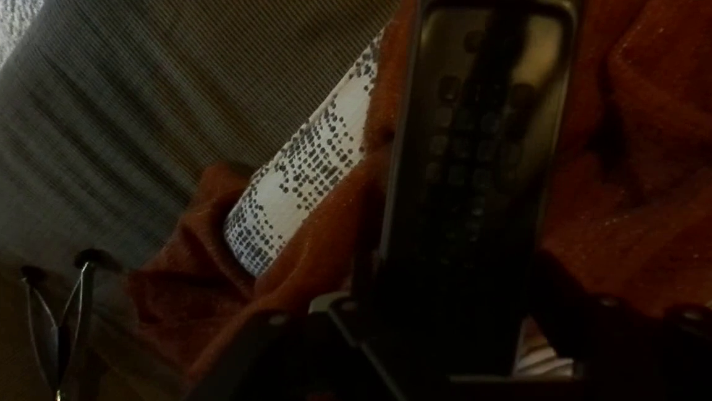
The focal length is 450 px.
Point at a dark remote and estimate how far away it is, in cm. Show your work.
Pixel: (491, 50)
Edge pixels: (391, 167), (544, 193)
Size in the image = sqrt((544 - 391)^2 + (193 - 167)^2) = 155 px
Actual size: about 5.0 cm
Depth = focal length * actual size / size in the image = 450 * 5.0 / 155 = 14.5 cm
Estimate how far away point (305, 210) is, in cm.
40.6
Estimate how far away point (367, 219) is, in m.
0.339
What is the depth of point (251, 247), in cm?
45.1
